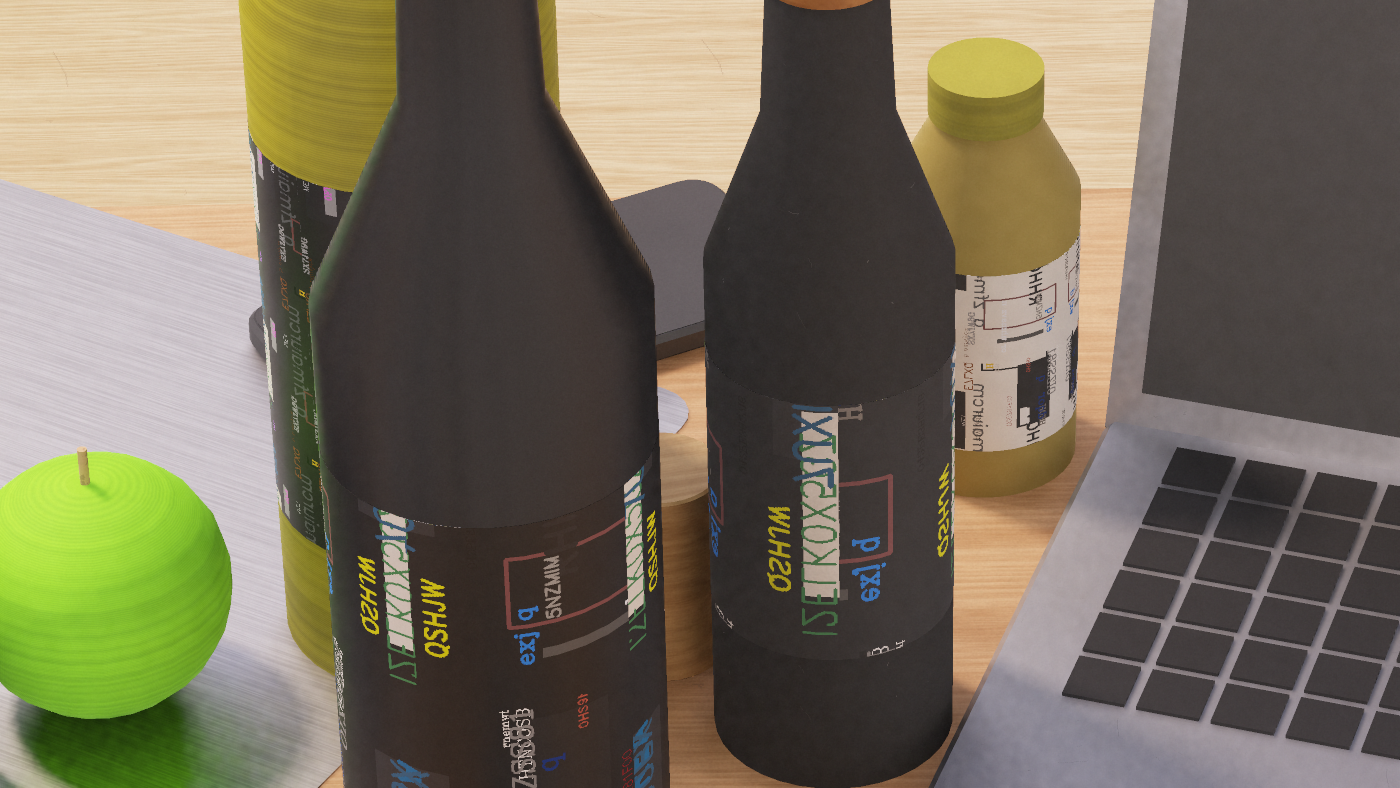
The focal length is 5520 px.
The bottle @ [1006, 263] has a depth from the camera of 1.42 m.
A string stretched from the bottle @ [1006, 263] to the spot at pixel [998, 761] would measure 0.14 m.
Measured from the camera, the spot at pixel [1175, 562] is 1.42 m away.
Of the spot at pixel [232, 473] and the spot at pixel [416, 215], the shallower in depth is the spot at pixel [416, 215].
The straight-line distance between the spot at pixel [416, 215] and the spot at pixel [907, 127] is 2.02 m.
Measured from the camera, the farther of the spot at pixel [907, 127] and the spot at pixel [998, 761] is the spot at pixel [907, 127].
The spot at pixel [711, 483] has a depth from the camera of 1.34 m.
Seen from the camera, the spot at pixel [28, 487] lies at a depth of 1.37 m.
